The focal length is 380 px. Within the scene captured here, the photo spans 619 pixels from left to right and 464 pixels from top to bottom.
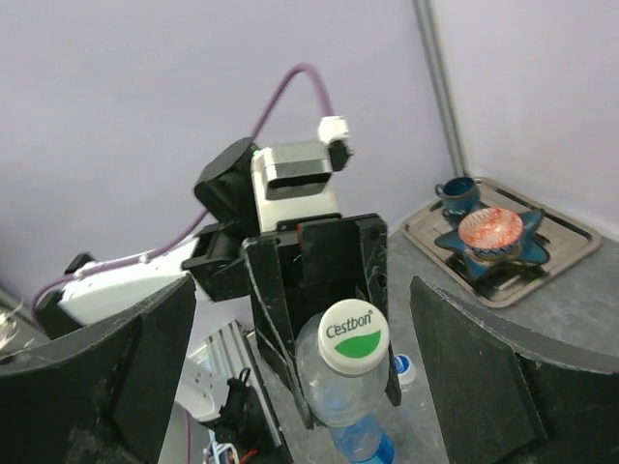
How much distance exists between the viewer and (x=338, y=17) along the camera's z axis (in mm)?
749

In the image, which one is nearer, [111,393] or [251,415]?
[111,393]

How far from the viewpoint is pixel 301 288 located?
0.928 ft

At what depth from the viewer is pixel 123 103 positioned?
0.671m

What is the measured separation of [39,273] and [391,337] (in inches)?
27.76

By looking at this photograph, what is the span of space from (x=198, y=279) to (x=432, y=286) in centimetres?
29.5

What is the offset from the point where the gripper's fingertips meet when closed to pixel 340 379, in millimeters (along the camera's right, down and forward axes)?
(19, 56, 49)

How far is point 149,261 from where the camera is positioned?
413 mm

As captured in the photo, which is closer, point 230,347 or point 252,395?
point 252,395

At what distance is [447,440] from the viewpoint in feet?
0.368

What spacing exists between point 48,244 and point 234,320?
1.459 ft

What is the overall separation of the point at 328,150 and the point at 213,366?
2.520ft

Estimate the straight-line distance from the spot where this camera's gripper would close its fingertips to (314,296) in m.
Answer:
0.141

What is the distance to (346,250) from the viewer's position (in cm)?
27.9

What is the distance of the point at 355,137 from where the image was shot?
2.879ft

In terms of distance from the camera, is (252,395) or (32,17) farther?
(252,395)

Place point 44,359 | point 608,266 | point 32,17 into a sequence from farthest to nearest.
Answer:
point 608,266 > point 32,17 > point 44,359

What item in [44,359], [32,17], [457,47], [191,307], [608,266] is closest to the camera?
[44,359]

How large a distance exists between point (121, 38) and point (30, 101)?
0.183 m

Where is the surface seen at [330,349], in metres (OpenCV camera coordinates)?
(0.010, 0.051, 0.166)

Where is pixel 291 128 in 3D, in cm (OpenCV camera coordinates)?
(-3.4, -22.4, 80.9)

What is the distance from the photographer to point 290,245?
0.891 feet

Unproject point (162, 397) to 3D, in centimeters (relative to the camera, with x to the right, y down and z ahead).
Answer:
(-4.4, 5.1, 11.5)

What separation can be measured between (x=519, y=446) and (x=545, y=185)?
2.884 feet

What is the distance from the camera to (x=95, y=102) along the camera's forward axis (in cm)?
65.4

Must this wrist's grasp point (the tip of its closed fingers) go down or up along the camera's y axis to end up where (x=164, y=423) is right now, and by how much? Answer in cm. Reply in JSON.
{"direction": "down", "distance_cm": 3.9}

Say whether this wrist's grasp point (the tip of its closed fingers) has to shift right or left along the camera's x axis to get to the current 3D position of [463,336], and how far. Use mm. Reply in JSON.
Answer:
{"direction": "right", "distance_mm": 43}
